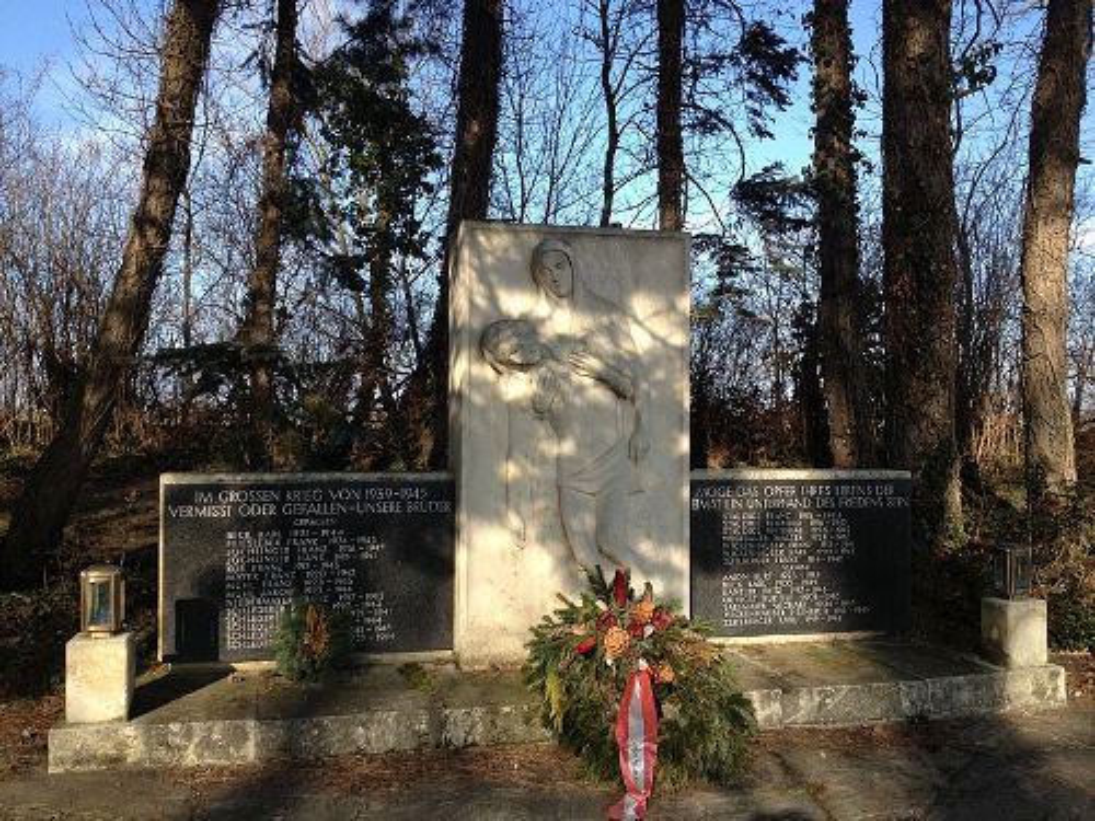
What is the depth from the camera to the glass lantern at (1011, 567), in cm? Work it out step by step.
Edges: (1011, 543), (1011, 599)
Real span across the line of sight ≈ 38.5 cm
Span in the image = 599 - 543 = 56 px
Focal length ≈ 1010 px
Distance = focal length × real span / span in the image = 1010 × 38.5 / 56 = 694.4 cm
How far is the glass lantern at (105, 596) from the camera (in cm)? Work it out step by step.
Edges: (102, 565), (102, 635)
Real span across the line of sight ≈ 37.7 cm
Span in the image = 635 - 565 = 70 px
Distance = focal length × real span / span in the image = 1010 × 37.7 / 70 = 544.0 cm
